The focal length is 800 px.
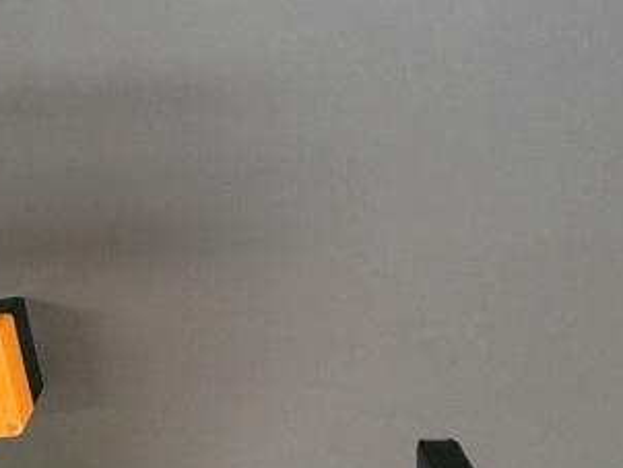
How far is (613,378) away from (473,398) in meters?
0.106

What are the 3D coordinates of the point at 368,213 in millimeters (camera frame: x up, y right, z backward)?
(16, 39, -577)

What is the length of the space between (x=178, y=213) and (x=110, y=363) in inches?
5.12

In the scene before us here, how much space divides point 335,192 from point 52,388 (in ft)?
0.856

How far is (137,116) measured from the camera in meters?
0.542

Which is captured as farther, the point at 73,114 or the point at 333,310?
the point at 333,310

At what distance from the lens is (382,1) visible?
531 millimetres

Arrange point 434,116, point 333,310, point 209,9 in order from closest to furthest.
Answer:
point 209,9
point 434,116
point 333,310

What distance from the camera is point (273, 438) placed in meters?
0.629

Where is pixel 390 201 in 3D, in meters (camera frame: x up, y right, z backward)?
(0.024, 0.055, -0.576)

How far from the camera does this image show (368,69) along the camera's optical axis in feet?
1.787

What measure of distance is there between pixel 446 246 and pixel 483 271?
0.034 m

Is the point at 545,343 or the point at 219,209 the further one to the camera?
the point at 545,343

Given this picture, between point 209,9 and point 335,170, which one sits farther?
point 335,170

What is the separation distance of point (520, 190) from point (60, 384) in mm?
368

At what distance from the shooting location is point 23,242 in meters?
0.564

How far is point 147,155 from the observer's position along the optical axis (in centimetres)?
55.1

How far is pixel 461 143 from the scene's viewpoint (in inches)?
22.30

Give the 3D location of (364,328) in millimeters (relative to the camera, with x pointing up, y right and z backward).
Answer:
(-69, 37, -605)

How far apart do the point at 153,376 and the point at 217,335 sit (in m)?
0.059

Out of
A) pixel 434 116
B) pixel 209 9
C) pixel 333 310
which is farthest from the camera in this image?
pixel 333 310

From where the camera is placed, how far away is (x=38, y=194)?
55.4 centimetres

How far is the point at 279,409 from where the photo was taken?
621 millimetres
